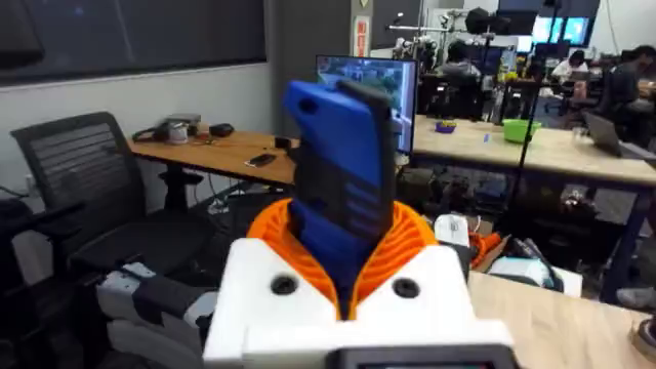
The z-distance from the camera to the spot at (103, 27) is 188 cm.
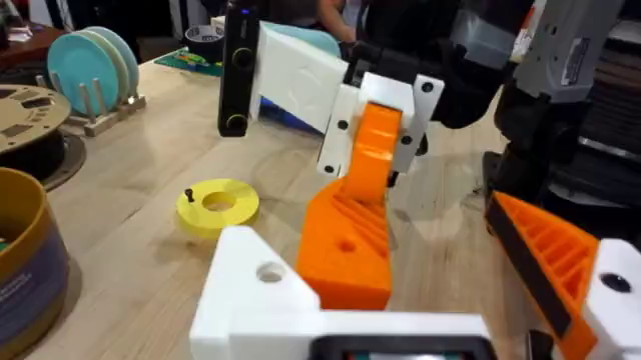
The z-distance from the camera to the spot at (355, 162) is 18 cm.
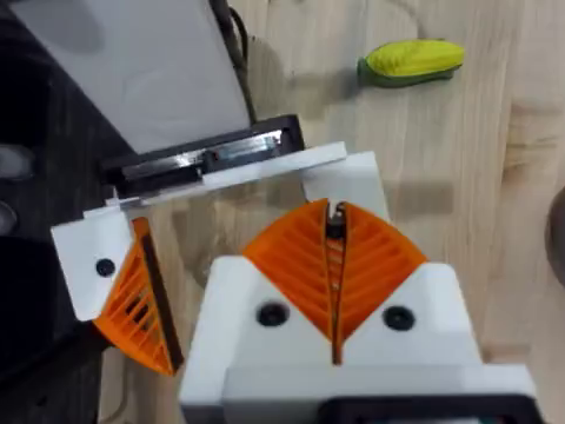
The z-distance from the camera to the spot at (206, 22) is 16 cm.
